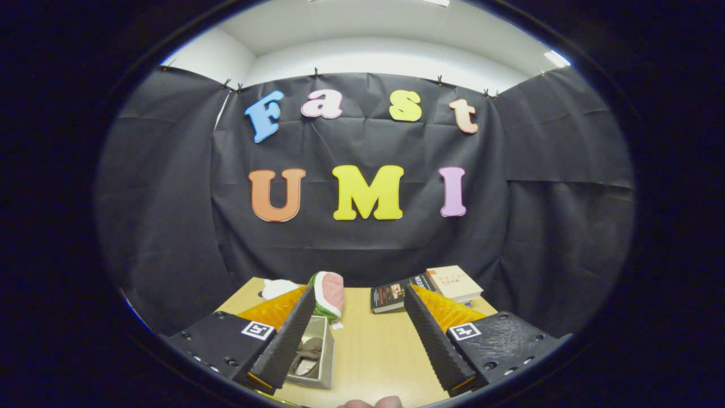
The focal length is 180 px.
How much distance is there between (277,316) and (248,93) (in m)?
1.41

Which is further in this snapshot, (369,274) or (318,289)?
(369,274)

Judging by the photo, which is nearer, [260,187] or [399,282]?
[399,282]

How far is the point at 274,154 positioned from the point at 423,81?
105.4cm

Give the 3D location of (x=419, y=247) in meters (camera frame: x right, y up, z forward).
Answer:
(0.276, -0.244, 0.921)

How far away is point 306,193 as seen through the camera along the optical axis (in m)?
0.88

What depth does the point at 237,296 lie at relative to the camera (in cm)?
58.9

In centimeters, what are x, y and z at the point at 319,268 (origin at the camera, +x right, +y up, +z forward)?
(-25.8, -37.3, 89.8)

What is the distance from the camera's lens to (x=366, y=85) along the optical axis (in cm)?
83.8

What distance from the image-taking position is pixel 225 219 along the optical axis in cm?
82.1

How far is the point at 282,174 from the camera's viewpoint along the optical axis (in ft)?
2.83

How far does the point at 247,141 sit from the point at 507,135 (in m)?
1.65

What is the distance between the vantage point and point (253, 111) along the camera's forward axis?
2.662 ft

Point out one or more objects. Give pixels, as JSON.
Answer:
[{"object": "wooden table", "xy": [368, 352]}, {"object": "pale storage box", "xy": [318, 354]}]

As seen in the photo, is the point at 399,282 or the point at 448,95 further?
the point at 448,95

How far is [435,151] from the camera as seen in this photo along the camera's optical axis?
0.90 metres

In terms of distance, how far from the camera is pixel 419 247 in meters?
0.92

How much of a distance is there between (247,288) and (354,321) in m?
0.57
